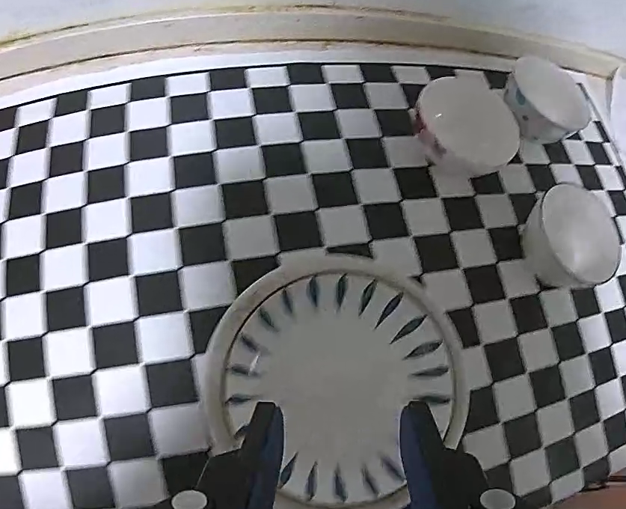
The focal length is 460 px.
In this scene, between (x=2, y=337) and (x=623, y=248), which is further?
(x=623, y=248)

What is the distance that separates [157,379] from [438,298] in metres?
0.26

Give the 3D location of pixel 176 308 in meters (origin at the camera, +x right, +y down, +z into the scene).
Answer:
(-0.113, 0.043, 0.367)

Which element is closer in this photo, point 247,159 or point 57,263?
point 57,263

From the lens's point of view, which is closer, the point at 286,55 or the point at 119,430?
the point at 119,430

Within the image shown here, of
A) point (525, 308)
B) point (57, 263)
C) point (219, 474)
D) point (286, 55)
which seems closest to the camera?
point (219, 474)

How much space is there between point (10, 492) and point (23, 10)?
0.46 meters

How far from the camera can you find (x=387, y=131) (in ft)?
1.53

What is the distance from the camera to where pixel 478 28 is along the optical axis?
1.666 ft

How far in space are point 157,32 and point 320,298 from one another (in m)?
0.34

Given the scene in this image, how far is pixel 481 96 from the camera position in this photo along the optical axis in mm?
435

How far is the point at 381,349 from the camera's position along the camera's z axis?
13.97 inches

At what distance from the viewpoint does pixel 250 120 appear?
0.45m

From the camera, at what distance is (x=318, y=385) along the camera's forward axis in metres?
0.34

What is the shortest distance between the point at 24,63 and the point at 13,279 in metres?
0.26

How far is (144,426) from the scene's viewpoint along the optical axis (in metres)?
0.33

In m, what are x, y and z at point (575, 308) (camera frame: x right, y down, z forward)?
(0.280, 0.054, 0.431)

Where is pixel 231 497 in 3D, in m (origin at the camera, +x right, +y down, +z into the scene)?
(-0.017, 0.048, 0.081)

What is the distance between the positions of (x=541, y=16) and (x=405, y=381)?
1.629 feet

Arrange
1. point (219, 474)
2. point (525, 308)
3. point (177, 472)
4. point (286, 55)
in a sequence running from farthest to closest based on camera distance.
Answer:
point (286, 55)
point (525, 308)
point (177, 472)
point (219, 474)

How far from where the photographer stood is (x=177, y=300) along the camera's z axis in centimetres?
36.9

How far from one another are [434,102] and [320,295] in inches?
8.78

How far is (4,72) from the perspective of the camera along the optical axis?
41.5 centimetres
